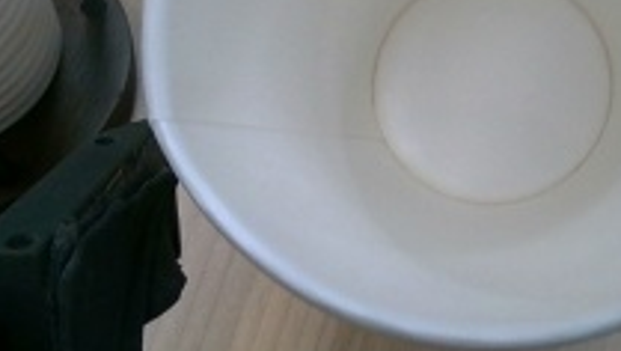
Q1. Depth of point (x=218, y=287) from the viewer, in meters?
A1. Approximately 0.199 meters.

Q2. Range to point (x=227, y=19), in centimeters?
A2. Approximately 8.5 centimeters.

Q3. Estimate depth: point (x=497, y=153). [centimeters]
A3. Approximately 10.2 centimeters.

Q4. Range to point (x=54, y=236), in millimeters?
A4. Approximately 70 millimeters.

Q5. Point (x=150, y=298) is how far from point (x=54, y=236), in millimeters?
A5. Approximately 22 millimeters.

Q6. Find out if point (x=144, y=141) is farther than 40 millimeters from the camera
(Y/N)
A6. Y.

